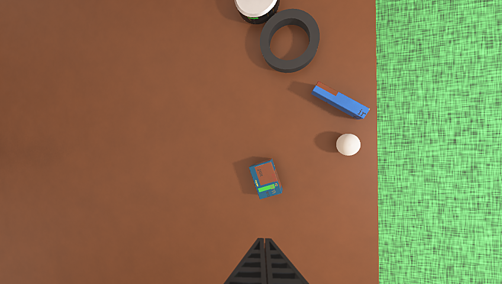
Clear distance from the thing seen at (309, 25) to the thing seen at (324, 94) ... 1.7 in
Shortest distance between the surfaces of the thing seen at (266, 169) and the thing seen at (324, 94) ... 5.9 in
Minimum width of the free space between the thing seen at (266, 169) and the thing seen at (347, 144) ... 4.8 in
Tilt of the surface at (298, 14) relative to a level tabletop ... 0°
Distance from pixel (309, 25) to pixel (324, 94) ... 5.1 in
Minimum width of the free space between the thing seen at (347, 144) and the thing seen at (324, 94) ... 1.2 in
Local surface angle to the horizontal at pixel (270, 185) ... 0°
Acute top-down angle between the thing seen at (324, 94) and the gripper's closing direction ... 30°
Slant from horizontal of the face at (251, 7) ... 0°
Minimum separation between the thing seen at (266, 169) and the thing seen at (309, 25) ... 6.8 in
